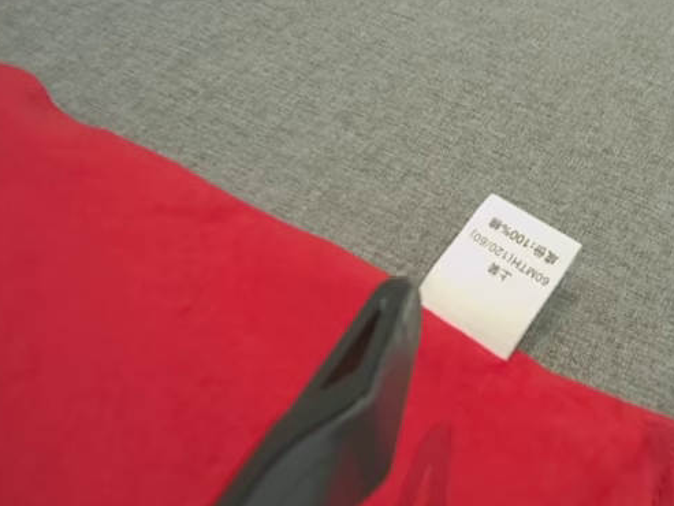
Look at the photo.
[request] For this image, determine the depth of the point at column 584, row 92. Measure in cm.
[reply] 19.3 cm.
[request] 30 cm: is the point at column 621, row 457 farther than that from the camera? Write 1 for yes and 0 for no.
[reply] 0
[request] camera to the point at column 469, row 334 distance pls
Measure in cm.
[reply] 14.4 cm.
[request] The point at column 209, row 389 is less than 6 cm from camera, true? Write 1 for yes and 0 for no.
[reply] 0
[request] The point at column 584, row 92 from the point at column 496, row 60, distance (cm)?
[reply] 3.0 cm.
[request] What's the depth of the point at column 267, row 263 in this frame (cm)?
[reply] 16.4 cm.
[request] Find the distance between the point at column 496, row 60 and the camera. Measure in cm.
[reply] 20.5 cm.
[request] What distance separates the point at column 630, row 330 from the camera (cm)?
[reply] 14.6 cm.
